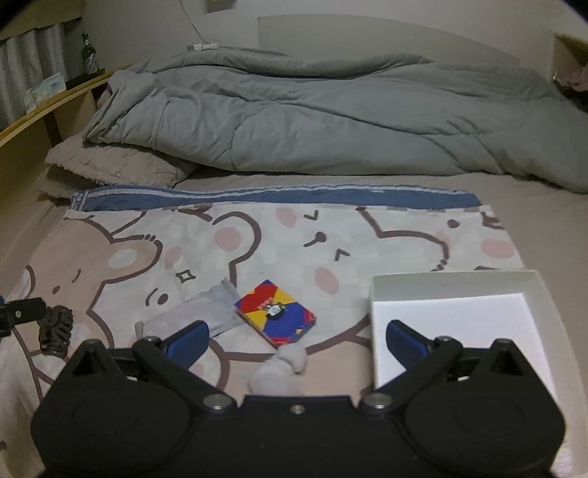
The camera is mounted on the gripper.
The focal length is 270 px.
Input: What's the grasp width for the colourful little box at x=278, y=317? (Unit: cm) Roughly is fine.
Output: Roughly 6 centimeters.
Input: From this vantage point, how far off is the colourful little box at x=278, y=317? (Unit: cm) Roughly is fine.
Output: Roughly 33 centimeters.
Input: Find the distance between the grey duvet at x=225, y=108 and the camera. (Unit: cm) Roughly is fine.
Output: Roughly 59 centimeters.
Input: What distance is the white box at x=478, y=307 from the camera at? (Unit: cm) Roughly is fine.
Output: Roughly 32 centimeters.
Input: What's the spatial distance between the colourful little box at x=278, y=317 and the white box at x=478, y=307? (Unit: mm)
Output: Roughly 280 millimeters.
